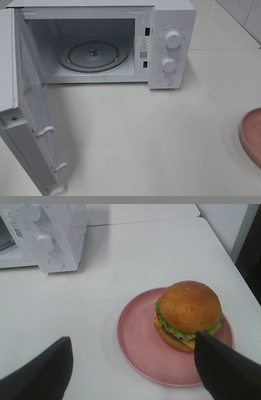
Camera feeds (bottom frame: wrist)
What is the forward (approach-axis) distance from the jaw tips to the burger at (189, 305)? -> Approximately 0.198m
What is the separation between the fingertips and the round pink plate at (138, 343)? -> Approximately 0.276m
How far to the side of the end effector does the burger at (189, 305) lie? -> Right: 0.093m
